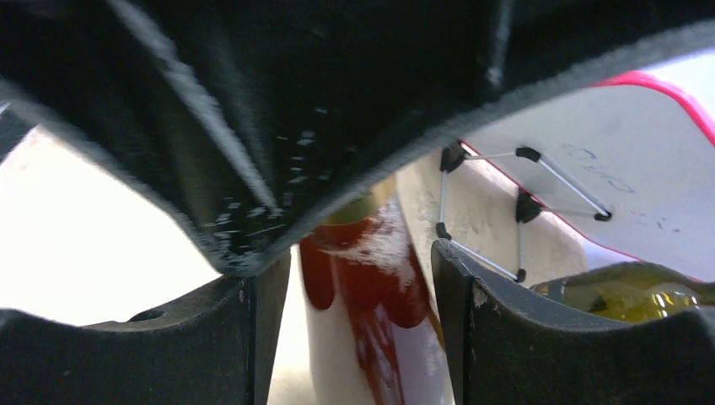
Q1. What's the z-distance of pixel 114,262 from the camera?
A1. 24.4 centimeters

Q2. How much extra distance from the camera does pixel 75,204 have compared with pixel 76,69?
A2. 19.9 centimeters

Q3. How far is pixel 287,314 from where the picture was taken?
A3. 29.5 centimeters

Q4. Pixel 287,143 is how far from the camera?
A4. 6.1 centimeters

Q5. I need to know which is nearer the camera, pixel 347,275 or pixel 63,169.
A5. pixel 347,275

